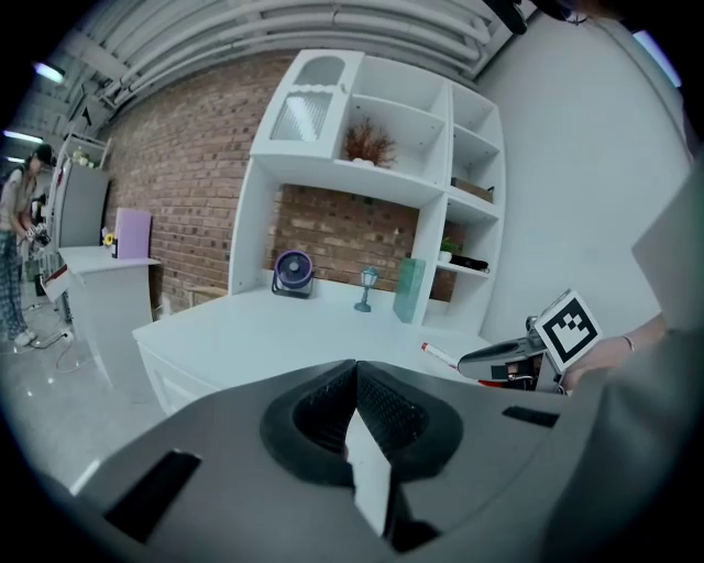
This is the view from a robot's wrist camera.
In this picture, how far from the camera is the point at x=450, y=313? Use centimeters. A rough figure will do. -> Roughly 77 centimeters from the viewpoint.
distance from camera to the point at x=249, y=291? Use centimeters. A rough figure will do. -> About 61 centimeters.
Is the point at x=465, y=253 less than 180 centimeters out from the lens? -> yes
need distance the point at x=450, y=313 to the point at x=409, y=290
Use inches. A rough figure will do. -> It comes to 14 inches.
